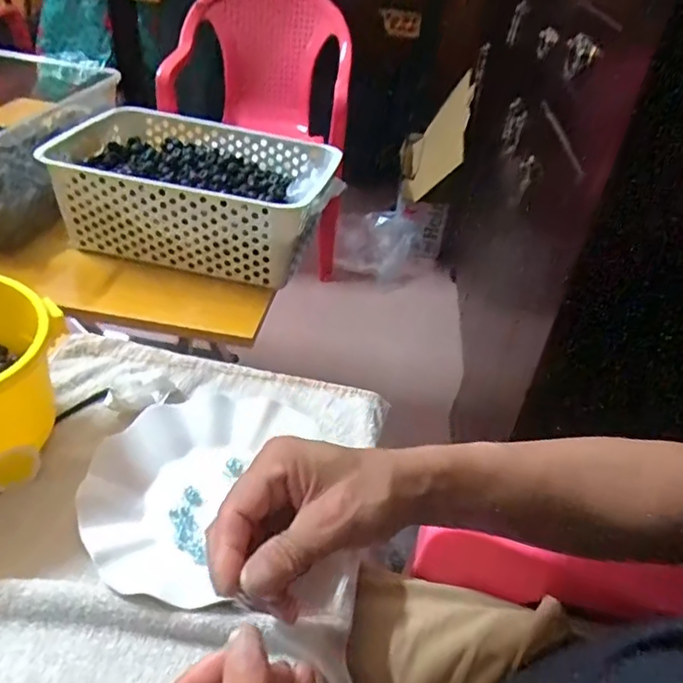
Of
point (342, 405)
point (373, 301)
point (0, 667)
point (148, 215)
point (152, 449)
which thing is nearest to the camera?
point (0, 667)

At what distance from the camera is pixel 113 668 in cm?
34.7

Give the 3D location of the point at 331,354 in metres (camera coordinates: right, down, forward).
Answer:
(-0.026, 0.036, 1.572)

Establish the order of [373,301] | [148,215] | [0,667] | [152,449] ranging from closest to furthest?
1. [0,667]
2. [152,449]
3. [148,215]
4. [373,301]

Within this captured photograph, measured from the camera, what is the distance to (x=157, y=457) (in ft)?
1.529

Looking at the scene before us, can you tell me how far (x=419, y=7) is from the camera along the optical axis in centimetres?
163.0

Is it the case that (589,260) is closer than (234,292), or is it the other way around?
(589,260)

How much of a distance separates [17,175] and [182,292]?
9.49 inches

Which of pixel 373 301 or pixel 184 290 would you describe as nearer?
pixel 184 290

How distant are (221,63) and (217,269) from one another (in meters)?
1.201

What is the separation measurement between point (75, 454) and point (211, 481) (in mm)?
122

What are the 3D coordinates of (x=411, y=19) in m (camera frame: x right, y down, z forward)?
(0.193, -0.886, 1.669)

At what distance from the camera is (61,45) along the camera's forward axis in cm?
166.5

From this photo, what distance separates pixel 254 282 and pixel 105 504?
333mm

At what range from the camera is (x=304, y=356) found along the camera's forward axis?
5.018 ft

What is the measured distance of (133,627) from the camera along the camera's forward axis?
0.363 meters

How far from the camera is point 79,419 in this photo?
49.9 cm

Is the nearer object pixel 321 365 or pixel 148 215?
pixel 148 215

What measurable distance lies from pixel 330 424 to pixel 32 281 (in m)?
0.423

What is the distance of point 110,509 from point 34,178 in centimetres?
48.0

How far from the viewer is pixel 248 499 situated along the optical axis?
0.305m

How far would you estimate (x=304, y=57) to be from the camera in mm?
1588

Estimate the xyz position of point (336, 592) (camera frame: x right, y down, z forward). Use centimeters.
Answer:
(-0.3, 17.2, 40.2)
